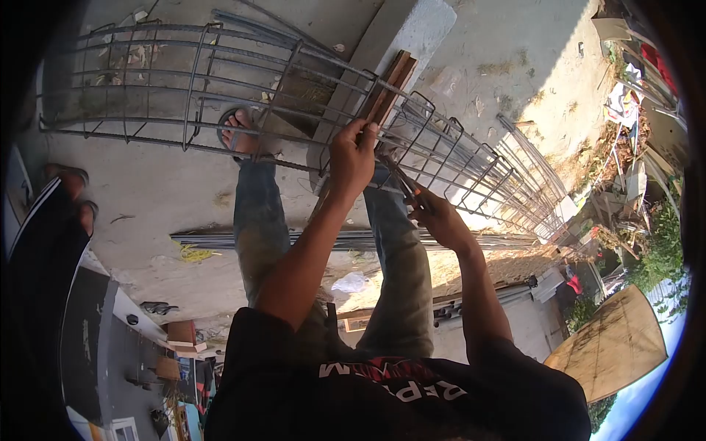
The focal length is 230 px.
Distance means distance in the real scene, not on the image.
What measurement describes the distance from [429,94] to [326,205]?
636 mm

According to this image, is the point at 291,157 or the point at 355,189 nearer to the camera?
the point at 355,189

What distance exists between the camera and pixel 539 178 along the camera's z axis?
125.3 cm

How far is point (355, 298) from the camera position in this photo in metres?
2.04

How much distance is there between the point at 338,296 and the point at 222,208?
1373mm

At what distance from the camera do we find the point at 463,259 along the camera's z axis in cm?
36.7

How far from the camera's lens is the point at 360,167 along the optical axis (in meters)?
0.33

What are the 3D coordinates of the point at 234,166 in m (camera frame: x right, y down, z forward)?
(-0.406, -0.174, 0.692)

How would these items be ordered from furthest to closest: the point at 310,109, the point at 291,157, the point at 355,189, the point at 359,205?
the point at 359,205
the point at 291,157
the point at 310,109
the point at 355,189

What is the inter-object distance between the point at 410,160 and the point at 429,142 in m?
0.12

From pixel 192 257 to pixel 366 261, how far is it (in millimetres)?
1102

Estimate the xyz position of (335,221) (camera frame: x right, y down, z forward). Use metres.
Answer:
(-0.024, 0.006, 0.333)

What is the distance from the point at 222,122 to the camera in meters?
0.54

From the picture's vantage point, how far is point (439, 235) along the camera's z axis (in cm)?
38.9

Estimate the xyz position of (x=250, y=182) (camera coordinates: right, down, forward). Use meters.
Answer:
(-0.251, -0.086, 0.518)

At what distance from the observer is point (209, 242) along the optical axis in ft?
3.00

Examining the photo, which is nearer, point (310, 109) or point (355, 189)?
point (355, 189)

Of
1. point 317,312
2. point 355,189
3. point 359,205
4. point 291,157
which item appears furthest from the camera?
point 359,205

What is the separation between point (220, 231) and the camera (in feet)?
2.94

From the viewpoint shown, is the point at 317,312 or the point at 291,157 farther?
the point at 291,157

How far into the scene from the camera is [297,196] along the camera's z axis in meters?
0.94

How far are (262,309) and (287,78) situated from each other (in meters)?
0.58

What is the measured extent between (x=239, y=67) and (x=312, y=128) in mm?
303
